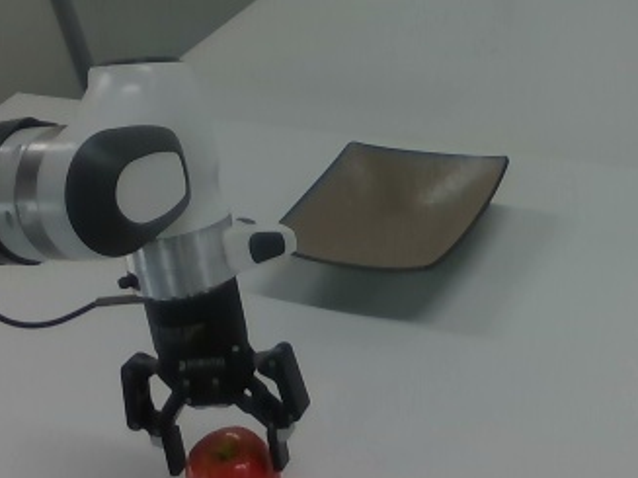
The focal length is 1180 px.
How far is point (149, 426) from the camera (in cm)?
98.1
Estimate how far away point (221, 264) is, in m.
0.907
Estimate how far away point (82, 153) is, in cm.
78.9
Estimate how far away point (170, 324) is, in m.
0.911
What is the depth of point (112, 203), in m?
0.792
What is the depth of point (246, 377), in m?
0.941
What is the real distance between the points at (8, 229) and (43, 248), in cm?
2.7
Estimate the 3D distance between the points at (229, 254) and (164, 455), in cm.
19.8
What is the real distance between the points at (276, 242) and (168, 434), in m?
0.189
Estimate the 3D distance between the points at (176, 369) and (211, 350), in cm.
5.3
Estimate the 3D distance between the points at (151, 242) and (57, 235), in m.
0.099
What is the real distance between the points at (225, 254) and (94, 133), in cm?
15.4
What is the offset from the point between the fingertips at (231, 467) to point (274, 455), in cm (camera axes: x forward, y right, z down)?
-2.7, 3.8, -1.5
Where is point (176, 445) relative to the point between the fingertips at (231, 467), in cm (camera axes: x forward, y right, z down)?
0.4, -4.6, -1.7
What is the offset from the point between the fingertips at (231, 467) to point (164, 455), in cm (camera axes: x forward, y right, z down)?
0.4, -5.6, -0.9
